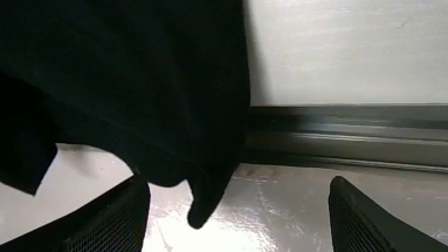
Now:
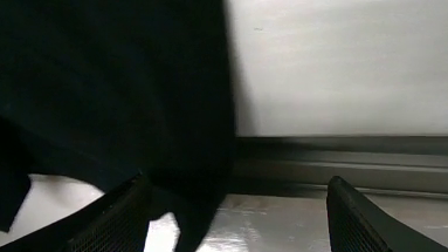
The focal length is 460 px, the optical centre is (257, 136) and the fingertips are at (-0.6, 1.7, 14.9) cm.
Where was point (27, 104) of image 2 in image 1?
[52, 72]
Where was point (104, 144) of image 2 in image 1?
[123, 111]
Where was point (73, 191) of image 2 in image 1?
[94, 160]
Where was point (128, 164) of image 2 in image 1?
[145, 131]
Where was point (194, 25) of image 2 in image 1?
out of view
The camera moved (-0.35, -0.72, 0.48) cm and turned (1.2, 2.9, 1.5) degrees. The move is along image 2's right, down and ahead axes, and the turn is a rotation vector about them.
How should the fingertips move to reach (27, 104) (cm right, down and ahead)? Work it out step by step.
Same point in image 1: (52, 72)
Lens distortion: small
With the camera's turn undone = (52, 72) rotated by (-1.2, -2.9, -1.5) degrees = (22, 86)
Disparity in y = 86 - 104 = -18 px
Pixels from centre = 86 - 136 = -50 px
Depth = (focal length * move down - pixels from centre * move ahead) / disparity = (460 * (-0.72) - (-50) * 0.48) / (-18) = (-331.2 - (-24)) / (-18) = -307.2 / (-18) = 17.1 cm
Right of the camera = (x - centre x) * depth / focal length = (27 - 257) * 17.1 / 460 = -8.6 cm
Down from the camera = (y - centre y) * depth / focal length = (104 - 136) * 17.1 / 460 = -1.2 cm
From the fingertips = (right, down, depth) - fingertips = (-8.6, -1.2, 17.1) - (-0.6, 1.7, 14.9) = (-8.0, -2.9, 2.2) cm
Would closing now pinch that exact spot? no
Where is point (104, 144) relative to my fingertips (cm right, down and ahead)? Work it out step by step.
Same point in image 1: (123, 111)
Lens distortion: small
With the camera's turn undone = (123, 111) rotated by (-1.2, -2.9, -1.5) degrees = (97, 124)
Disparity in y = 124 - 144 = -20 px
Pixels from centre = 124 - 136 = -12 px
Depth = (focal length * move down - pixels from centre * move ahead) / disparity = (460 * (-0.72) - (-12) * 0.48) / (-20) = (-331.2 - (-5.76)) / (-20) = -325.44 / (-20) = 16.3 cm
Right of the camera = (x - centre x) * depth / focal length = (104 - 257) * 16.3 / 460 = -5.4 cm
Down from the camera = (y - centre y) * depth / focal length = (144 - 136) * 16.3 / 460 = 0.3 cm
From the fingertips = (right, down, depth) - fingertips = (-5.4, 0.3, 16.3) - (-0.6, 1.7, 14.9) = (-4.8, -1.4, 1.4) cm
Would closing now pinch that exact spot? no
